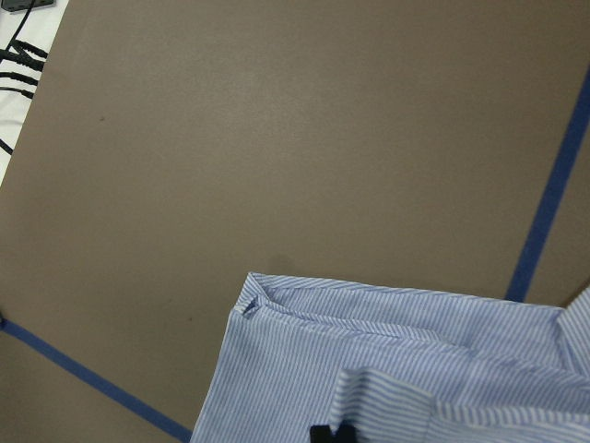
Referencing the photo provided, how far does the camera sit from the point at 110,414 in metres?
0.304

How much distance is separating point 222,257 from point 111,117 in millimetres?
148

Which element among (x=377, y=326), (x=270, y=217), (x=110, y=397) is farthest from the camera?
(x=110, y=397)

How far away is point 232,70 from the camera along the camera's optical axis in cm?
30.7

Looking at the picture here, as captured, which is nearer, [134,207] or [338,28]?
[338,28]

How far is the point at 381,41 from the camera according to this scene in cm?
27.7

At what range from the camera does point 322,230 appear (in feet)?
0.892

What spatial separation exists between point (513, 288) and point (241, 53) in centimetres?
23.4

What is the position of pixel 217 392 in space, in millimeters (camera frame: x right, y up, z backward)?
(-51, -112, -277)

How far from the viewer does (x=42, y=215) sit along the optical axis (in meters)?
0.343

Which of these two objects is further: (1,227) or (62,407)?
(1,227)

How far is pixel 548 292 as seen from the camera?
229 millimetres

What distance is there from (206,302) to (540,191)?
0.216 metres

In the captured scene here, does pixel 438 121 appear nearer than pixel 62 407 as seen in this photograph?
Yes

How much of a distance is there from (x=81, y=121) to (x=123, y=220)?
0.304ft

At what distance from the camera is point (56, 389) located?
32.1 centimetres

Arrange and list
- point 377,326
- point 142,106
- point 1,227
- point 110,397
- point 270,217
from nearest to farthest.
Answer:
point 377,326, point 270,217, point 110,397, point 142,106, point 1,227

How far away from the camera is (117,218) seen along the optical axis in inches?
12.67

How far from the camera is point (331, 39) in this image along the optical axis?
0.287 metres

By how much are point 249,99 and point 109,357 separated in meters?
0.212

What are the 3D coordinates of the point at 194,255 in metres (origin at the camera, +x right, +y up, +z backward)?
(-0.071, -0.025, -0.299)

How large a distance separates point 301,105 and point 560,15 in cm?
16.1

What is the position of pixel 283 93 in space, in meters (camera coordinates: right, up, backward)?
(-0.009, 0.087, -0.292)
